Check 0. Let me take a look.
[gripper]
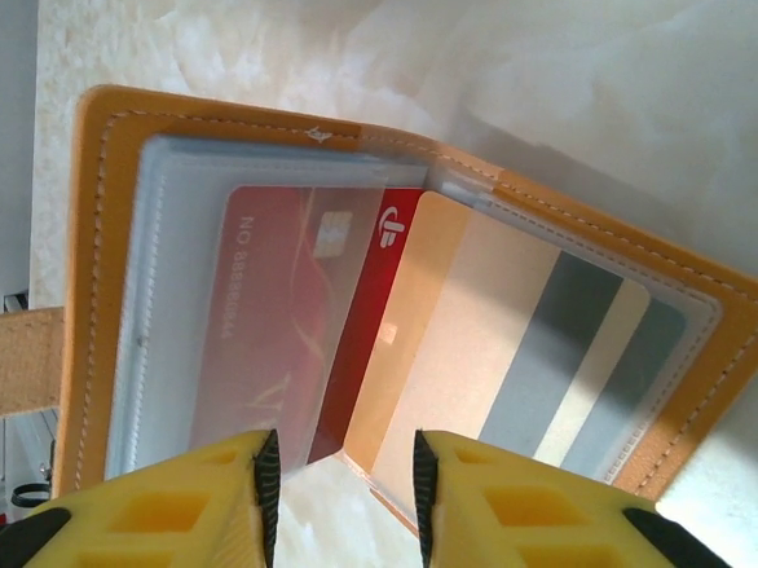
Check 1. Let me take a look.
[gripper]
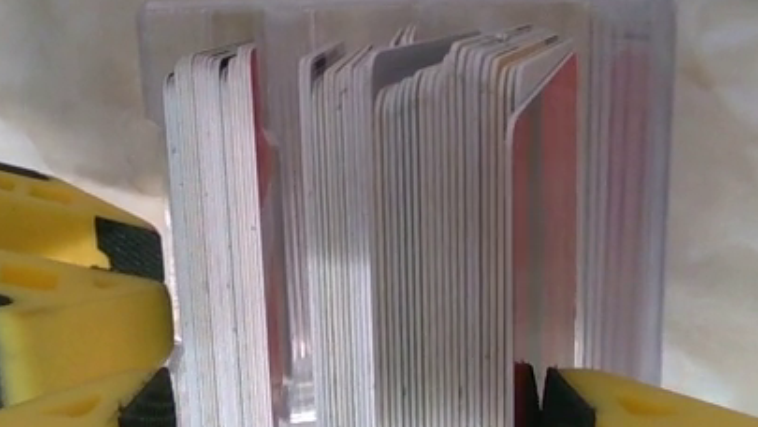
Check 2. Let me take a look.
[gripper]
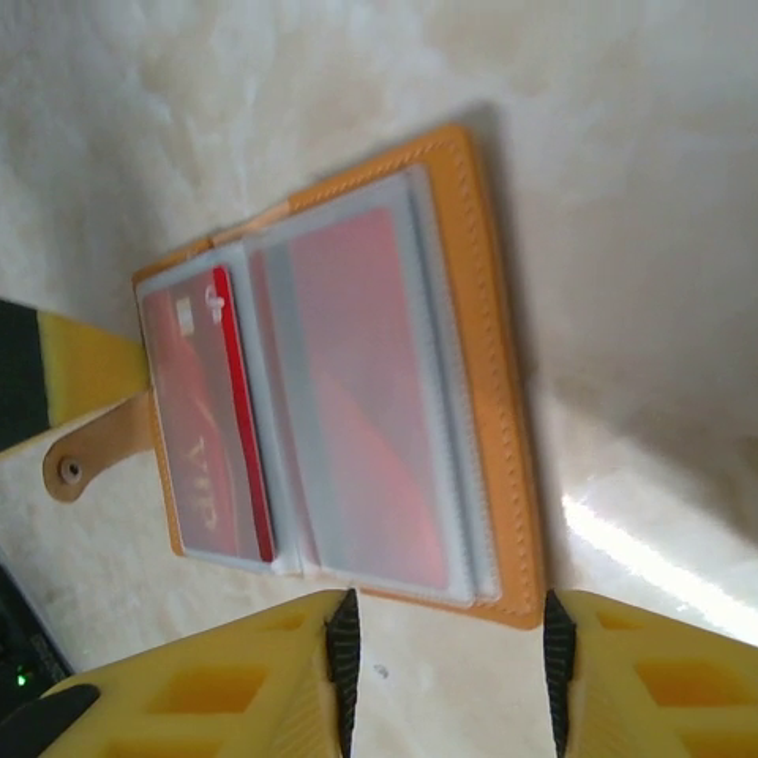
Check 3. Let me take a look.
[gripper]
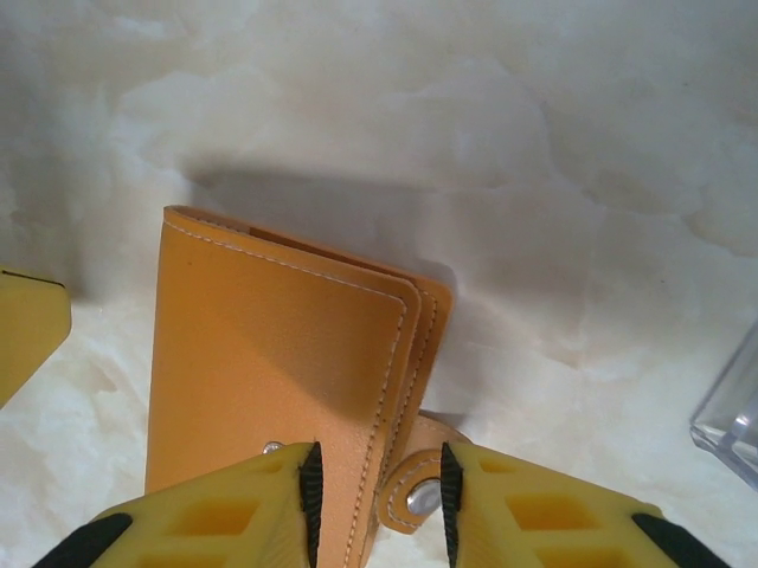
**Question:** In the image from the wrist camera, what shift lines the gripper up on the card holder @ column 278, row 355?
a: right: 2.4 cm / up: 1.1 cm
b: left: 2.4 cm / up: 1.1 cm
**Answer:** b

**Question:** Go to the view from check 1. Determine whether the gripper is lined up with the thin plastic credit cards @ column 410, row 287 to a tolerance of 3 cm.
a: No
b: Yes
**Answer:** b

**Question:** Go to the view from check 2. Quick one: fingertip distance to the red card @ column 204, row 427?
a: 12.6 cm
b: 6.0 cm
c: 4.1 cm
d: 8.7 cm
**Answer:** a

